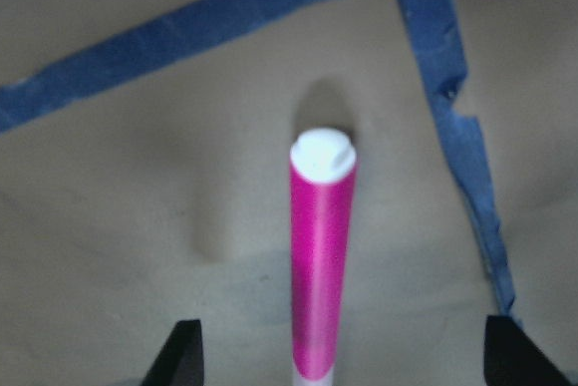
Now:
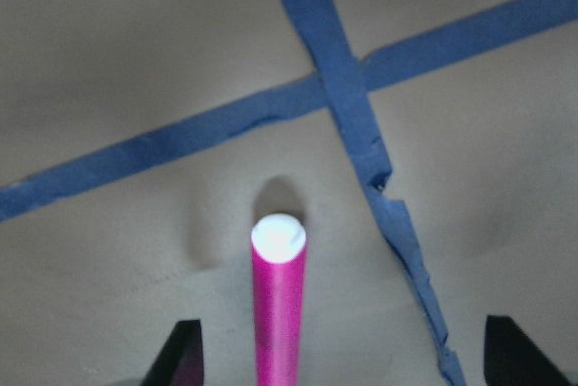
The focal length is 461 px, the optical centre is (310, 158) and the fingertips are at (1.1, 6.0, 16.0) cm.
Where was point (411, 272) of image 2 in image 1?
[478, 215]
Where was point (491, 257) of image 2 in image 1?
out of view
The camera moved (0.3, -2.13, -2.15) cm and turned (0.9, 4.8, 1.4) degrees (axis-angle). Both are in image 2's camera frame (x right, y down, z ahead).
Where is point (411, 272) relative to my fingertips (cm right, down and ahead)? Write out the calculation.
In image 1: (478, 215)
Lens distortion: small
With the camera's turn undone = (478, 215) rotated by (-0.9, -4.8, -1.4) degrees = (437, 217)
Shift in y = 217 − 272 = -55 px
Pixels from centre = 217 − 158 = 59 px
Depth = (focal length × move down − pixels from centre × move ahead) / shift = (461 × (-2.13) − 59 × (-2.15)) / (-55) = (-981.93 − (-126.85)) / (-55) = -855.08 / (-55) = 15.5 cm
Right of the camera = (x − centre x) × depth / focal length = (411 − 310) × 15.5 / 461 = 3.4 cm
Down from the camera = (y − centre y) × depth / focal length = (272 − 158) × 15.5 / 461 = 3.8 cm
From the fingertips = (right, down, depth) − fingertips = (3.4, 3.8, 15.5) − (1.1, 6.0, 16.0) = (2.3, -2.2, -0.5) cm
Would the fingertips close on that exact spot? no
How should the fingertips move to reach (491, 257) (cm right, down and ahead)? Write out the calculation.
In image 1: out of view, so can't triangulate
Depth ≈ 15.1 cm
Right of the camera = (x − centre x) × depth / focal length = (491 − 310) × 15.1 / 461 = 5.9 cm
Down from the camera = (y − centre y) × depth / focal length = (257 − 158) × 15.1 / 461 = 3.2 cm
From the fingertips = (right, down, depth) − fingertips = (5.9, 3.2, 15.1) − (1.1, 6.0, 16.0) = (4.8, -2.8, -0.9) cm
Would the fingertips close on that exact spot? no
